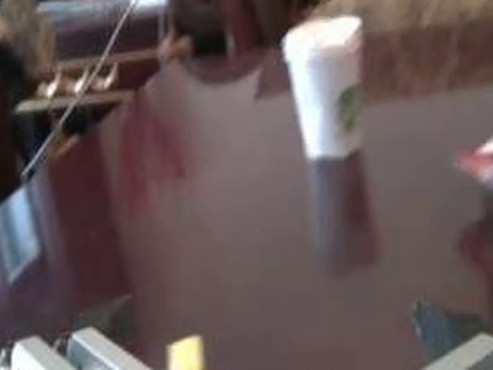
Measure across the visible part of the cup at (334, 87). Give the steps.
True size: about 6.5 cm
Opposite edges: (292, 87), (359, 87)
Size in pixels = 359 - 292 = 67 px
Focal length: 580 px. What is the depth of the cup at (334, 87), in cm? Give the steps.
Distance from the camera = focal length * true size / size in pixels = 580 * 6.5 / 67 = 56.3 cm
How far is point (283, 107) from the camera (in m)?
0.748
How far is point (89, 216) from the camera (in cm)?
58.4
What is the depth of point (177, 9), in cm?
157.8
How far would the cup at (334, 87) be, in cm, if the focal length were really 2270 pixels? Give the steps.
Distance from the camera = focal length * true size / size in pixels = 2270 * 6.5 / 67 = 220.2 cm
